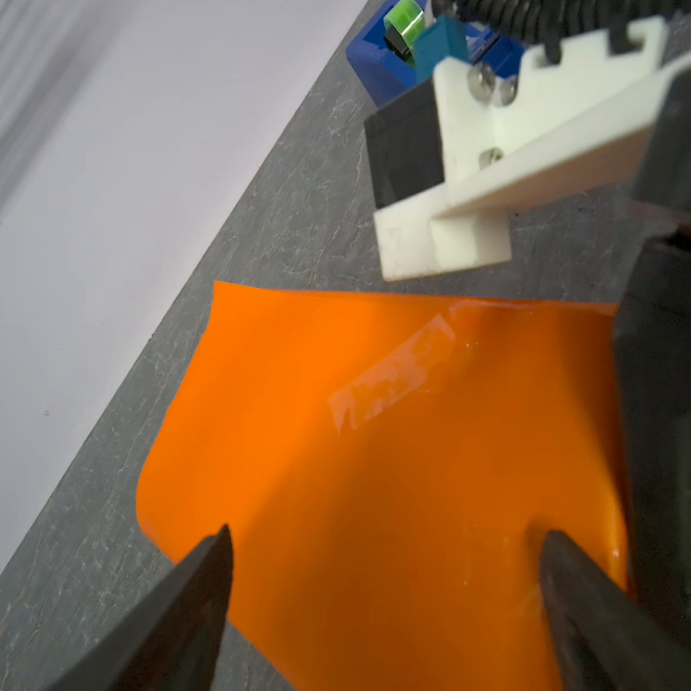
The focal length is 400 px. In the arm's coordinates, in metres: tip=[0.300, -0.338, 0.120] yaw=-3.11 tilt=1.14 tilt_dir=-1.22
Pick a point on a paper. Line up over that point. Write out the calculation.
Paper: pixel (355, 473)
Going straight down, the gripper lands at: (427, 569)
Error right in the image ≈ -0.024 m
Error up in the image ≈ 0.028 m
Image right, in the arm's axes = (cos(yaw), sin(yaw)) = (cos(-3.11), sin(-3.11)) = (-1.000, -0.032)
Image up, in the arm's axes = (-sin(yaw), cos(yaw)) = (0.032, -1.000)
Move = error right × image right + error up × image up = -0.024 × (-1.000, -0.032) + 0.028 × (0.032, -1.000) = (0.025, -0.027) m
Target = tip + move = (0.300, -0.338) + (0.025, -0.027) = (0.325, -0.365) m
Distance to move = √(0.025² + (-0.027)²) = 0.037 m
Lined up already (within 0.02 m)? 0.037 ≥ 0.02, so no
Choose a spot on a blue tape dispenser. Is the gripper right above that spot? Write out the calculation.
Blue tape dispenser: pixel (391, 50)
Going straight down, the gripper lands at: (427, 569)
Error right in the image ≈ -0.003 m
Error up in the image ≈ 0.296 m
Image right, in the arm's axes = (cos(yaw), sin(yaw)) = (cos(-3.11), sin(-3.11)) = (-1.000, -0.032)
Image up, in the arm's axes = (-sin(yaw), cos(yaw)) = (0.032, -1.000)
Move = error right × image right + error up × image up = -0.003 × (-1.000, -0.032) + 0.296 × (0.032, -1.000) = (0.012, -0.296) m
Target = tip + move = (0.300, -0.338) + (0.012, -0.296) = (0.312, -0.634) m
Distance to move = √(0.012² + (-0.296)²) = 0.296 m
Lined up (within 0.02 m)? 0.296 ≥ 0.02, so no
